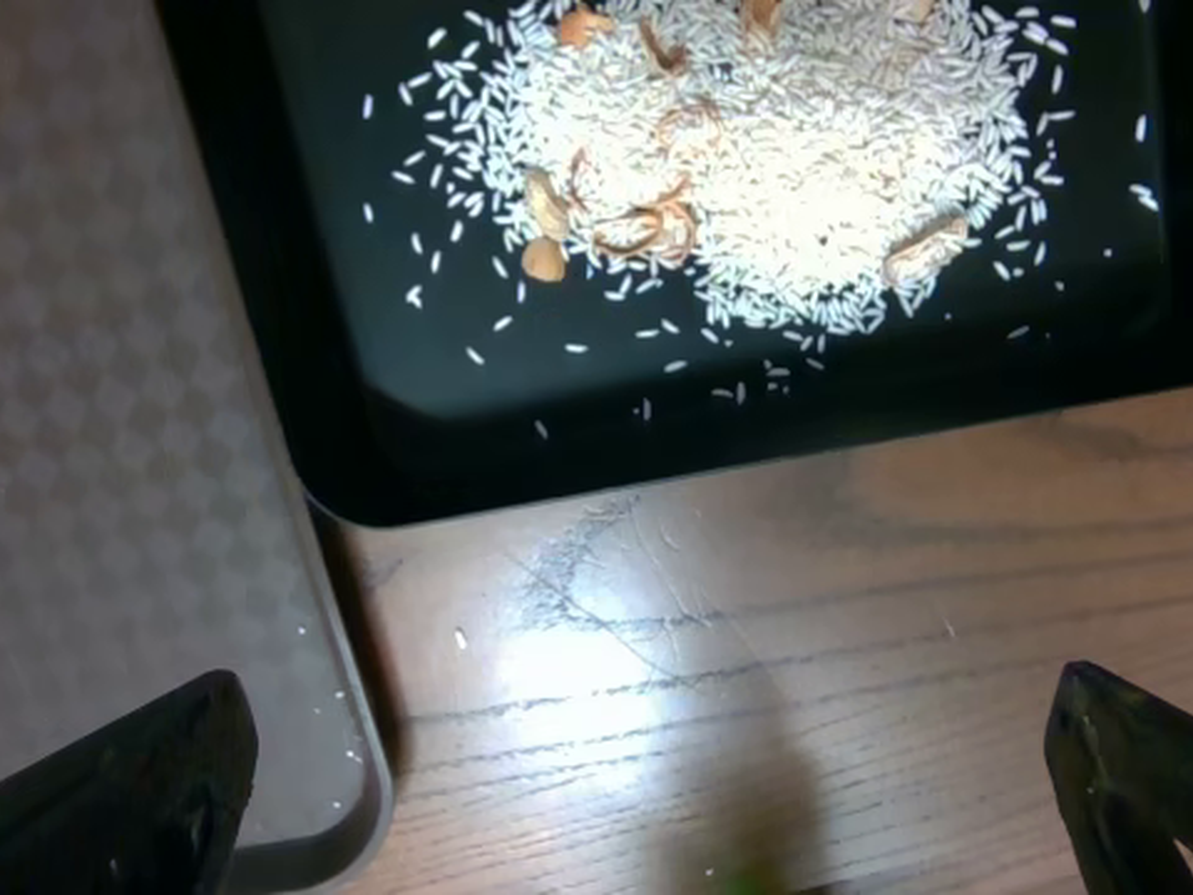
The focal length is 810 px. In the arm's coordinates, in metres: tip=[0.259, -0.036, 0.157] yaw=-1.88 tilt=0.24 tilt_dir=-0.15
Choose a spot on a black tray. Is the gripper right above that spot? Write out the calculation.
Black tray: at (418, 446)
Where the gripper would land: (655, 470)
Offset right in the picture: about -0.078 m
Offset up in the picture: about 0.001 m
Picture right, in the arm's axes = (cos(yaw), sin(yaw)) = (cos(-1.88), sin(-1.88)) = (-0.304, -0.953)
Picture up, in the arm's axes = (-sin(yaw), cos(yaw)) = (0.953, -0.304)
Move = offset right * picture right + offset up * picture up = -0.078 * (-0.304, -0.953) + 0.001 * (0.953, -0.304) = (0.025, 0.074) m
New position = tip + move = (0.259, -0.036) + (0.025, 0.074) = (0.284, 0.038) m
Length of the move = sqrt(0.025^2 + 0.074^2) = 0.078 m
Lined up (within 0.02 m)? 0.078 >= 0.02, so no
